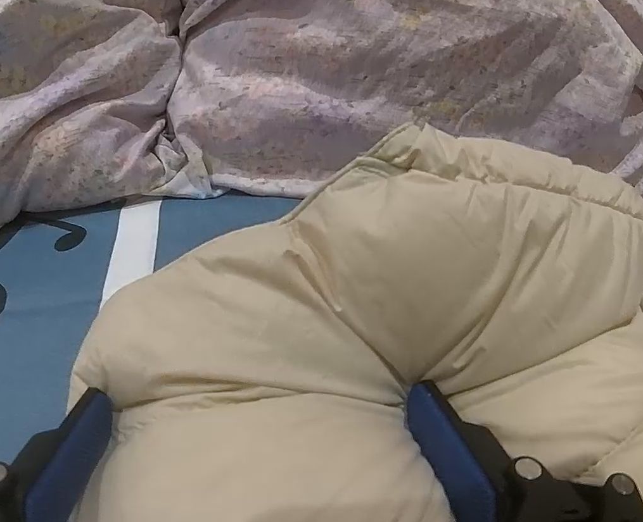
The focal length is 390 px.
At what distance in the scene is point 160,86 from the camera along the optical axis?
23.8 centimetres

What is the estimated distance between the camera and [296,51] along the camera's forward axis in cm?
22.3

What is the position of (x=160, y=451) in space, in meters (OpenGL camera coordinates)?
(-0.037, -0.045, -0.079)

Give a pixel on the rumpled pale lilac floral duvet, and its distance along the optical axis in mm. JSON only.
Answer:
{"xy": [71, 64], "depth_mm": 195}

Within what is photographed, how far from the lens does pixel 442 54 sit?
0.723 feet

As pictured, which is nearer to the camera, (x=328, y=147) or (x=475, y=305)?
(x=475, y=305)

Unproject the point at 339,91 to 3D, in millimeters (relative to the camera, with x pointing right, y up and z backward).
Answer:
(15, 110, -237)

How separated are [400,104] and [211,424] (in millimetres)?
227

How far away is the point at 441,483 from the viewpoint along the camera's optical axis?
8.1 centimetres

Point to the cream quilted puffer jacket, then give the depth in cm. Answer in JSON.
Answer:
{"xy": [389, 355], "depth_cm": 10.4}

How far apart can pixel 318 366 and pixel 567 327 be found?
78mm

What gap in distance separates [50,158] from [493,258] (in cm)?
24.7

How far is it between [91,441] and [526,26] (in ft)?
1.06

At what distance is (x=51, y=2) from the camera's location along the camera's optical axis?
0.16 m

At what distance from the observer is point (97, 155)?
213 mm

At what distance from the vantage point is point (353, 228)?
9.9cm

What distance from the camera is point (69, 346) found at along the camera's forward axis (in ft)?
0.51

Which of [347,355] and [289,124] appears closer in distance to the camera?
[347,355]

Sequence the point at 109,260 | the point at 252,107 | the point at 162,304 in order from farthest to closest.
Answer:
the point at 252,107 > the point at 109,260 > the point at 162,304
